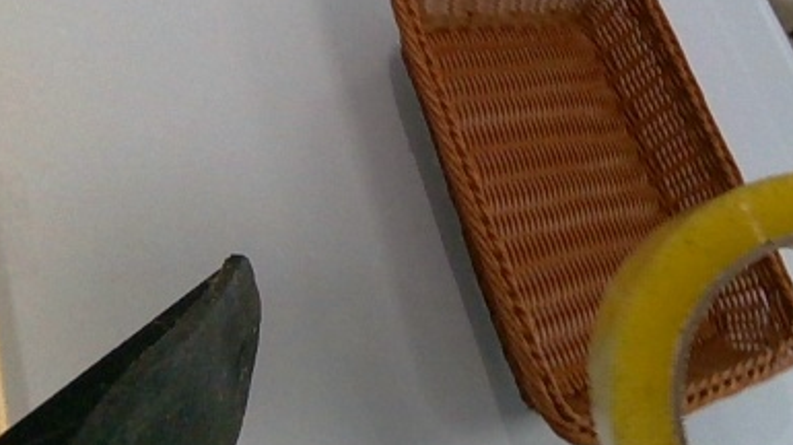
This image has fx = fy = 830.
Gripper needs to go left or right to reach the tape? Answer: Right!
What distance separates the tape from the camera, in centimetres? No need to be exact. Answer: The depth is 15 cm.
